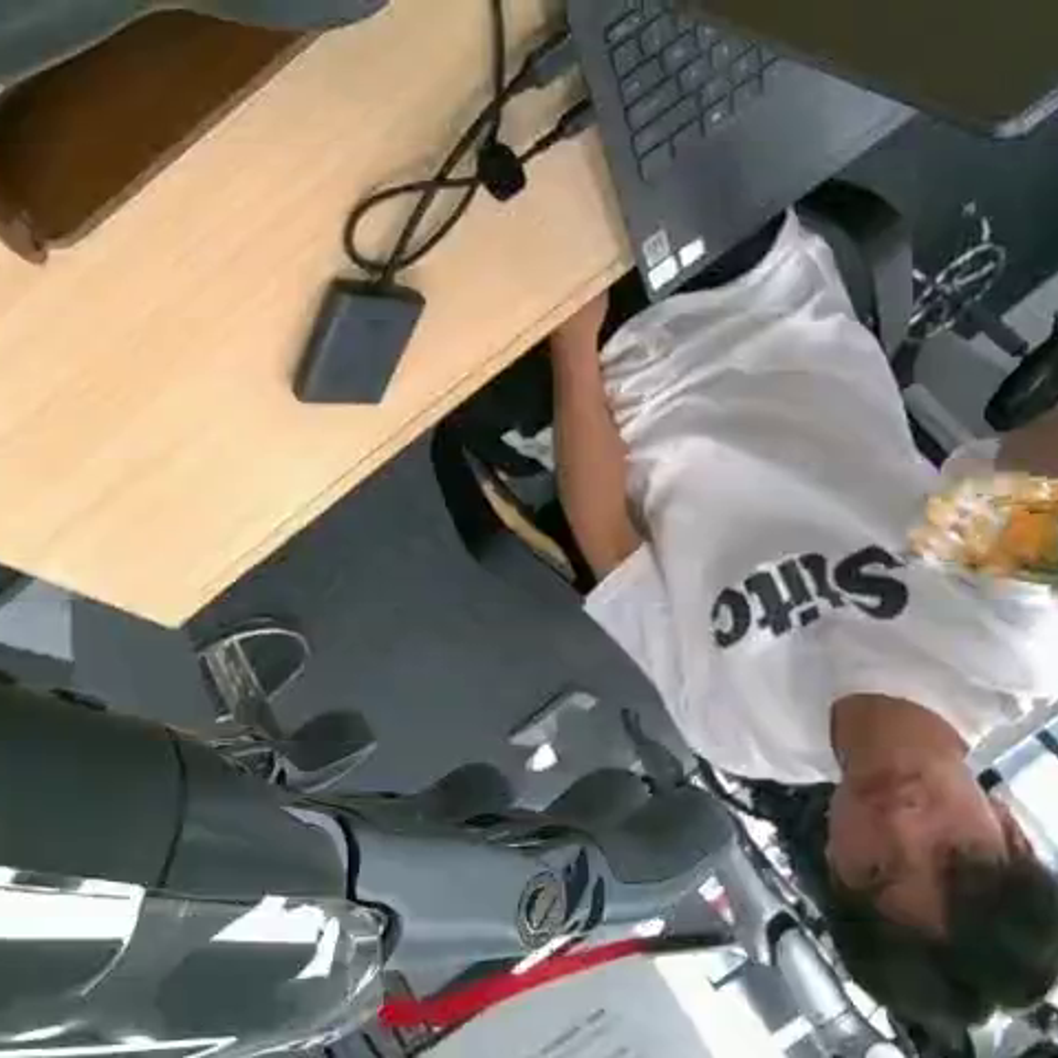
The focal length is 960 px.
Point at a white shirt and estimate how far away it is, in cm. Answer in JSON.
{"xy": [772, 607], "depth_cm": 85.4}
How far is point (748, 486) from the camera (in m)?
0.879
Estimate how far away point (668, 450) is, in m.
0.906
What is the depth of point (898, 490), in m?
0.841
